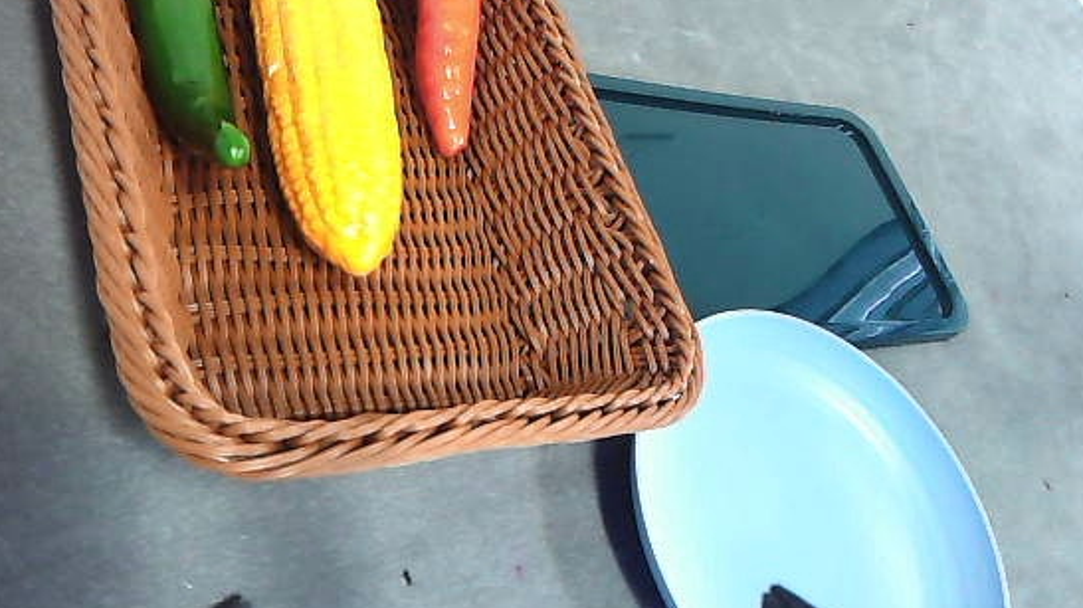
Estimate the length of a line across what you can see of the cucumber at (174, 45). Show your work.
Actual size ≈ 2.6 cm
Edges: (143, 52), (218, 36)
Size in pixels = sqrt((218 - 143)^2 + (52 - 36)^2) = 77 px
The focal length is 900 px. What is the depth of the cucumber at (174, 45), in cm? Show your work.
Depth = focal length * actual size / size in pixels = 900 * 2.6 / 77 = 30.4 cm
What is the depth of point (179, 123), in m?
0.304
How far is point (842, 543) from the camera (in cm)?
41.0
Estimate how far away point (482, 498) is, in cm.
33.4
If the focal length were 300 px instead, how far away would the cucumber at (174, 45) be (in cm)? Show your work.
Depth = focal length * actual size / size in pixels = 300 * 2.6 / 77 = 10.1 cm
